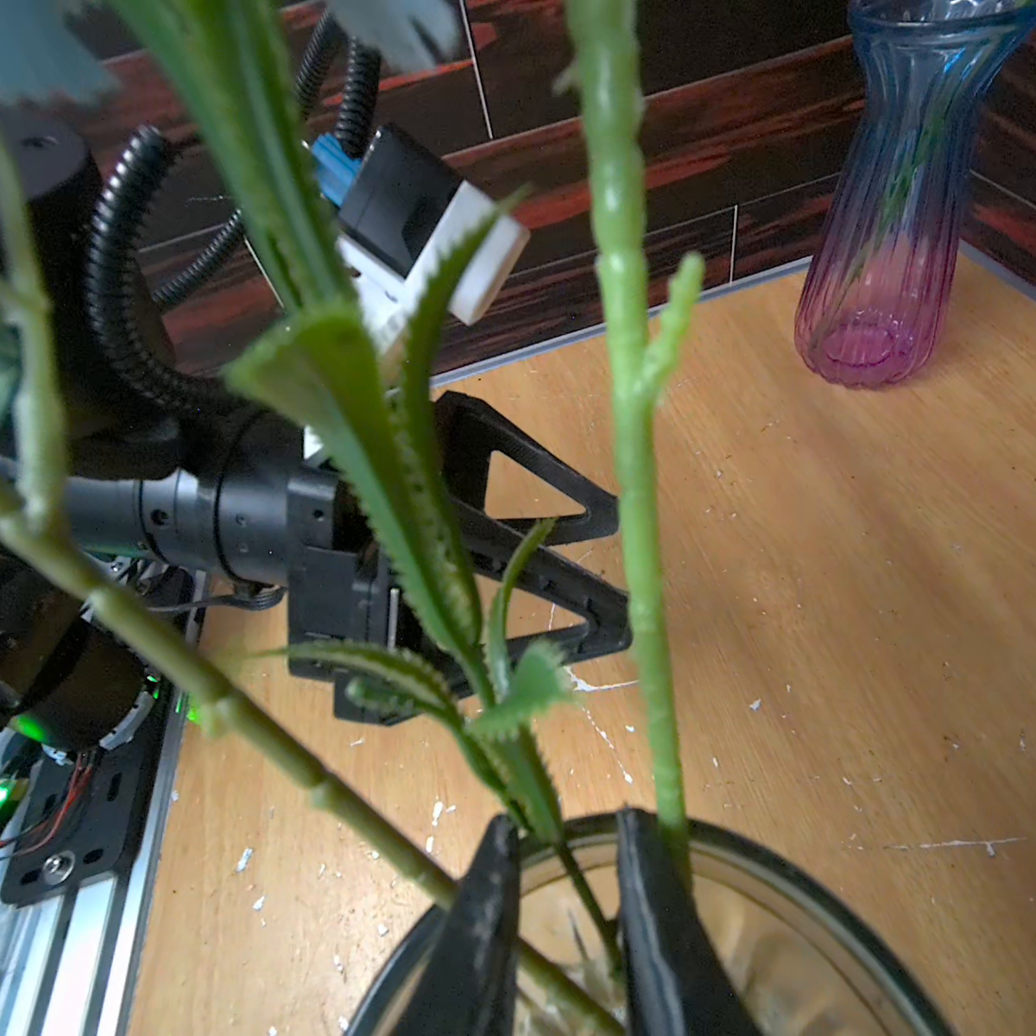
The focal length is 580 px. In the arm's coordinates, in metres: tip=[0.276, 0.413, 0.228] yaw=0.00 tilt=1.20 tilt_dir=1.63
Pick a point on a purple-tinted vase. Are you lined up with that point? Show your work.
Purple-tinted vase: at (934, 48)
Where the gripper would land if lowered straight down: (632, 987)
Gap right in the picture: about 0.202 m
Gap up in the picture: about 0.361 m
Picture right, in the arm's axes = (cos(yaw), sin(yaw)) = (cos(0.00), sin(0.00)) = (1.000, 0.000)
Picture up, in the arm's axes = (-sin(yaw), cos(yaw)) = (0.000, 1.000)
Move = gap right * picture right + gap up * picture up = 0.202 * (1.000, 0.000) + 0.361 * (0.000, 1.000) = (0.202, 0.361) m
Target = tip + move = (0.276, 0.413) + (0.202, 0.361) = (0.478, 0.774) m
Length of the move = sqrt(0.202^2 + 0.361^2) = 0.414 m
Lined up (within 0.02 m)? 0.414 >= 0.02, so no
